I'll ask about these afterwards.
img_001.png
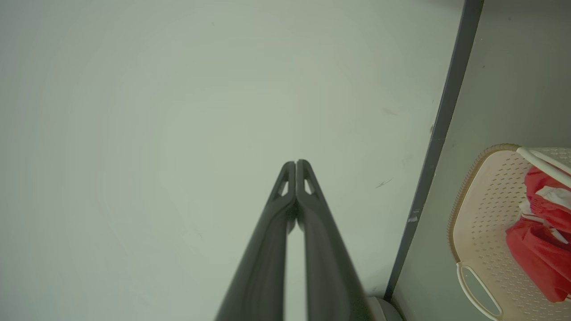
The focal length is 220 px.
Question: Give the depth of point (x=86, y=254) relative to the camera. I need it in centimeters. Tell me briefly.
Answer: The z-distance from the camera to point (x=86, y=254) is 78.8 cm.

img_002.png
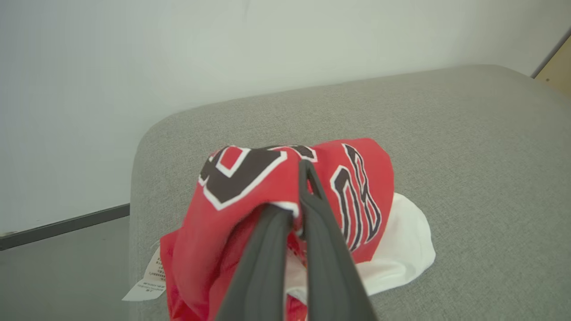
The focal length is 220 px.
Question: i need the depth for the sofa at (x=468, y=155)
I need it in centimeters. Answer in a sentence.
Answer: In this image, the depth of the sofa at (x=468, y=155) is roughly 32.9 cm.

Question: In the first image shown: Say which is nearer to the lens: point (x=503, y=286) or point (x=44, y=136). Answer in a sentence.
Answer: When point (x=503, y=286) and point (x=44, y=136) are compared by distance to the camera, the closer is point (x=503, y=286).

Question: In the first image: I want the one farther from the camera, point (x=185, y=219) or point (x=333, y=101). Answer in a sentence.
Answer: Between point (x=333, y=101) and point (x=185, y=219), the one that lies farther from the camera is point (x=185, y=219).

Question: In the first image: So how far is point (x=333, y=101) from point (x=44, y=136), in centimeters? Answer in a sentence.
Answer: Measured in 3D, the distance from point (x=333, y=101) to point (x=44, y=136) is 74.1 cm.

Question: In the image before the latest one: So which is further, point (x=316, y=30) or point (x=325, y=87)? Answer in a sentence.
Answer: Between point (x=316, y=30) and point (x=325, y=87), the more distant from the lens is point (x=325, y=87).

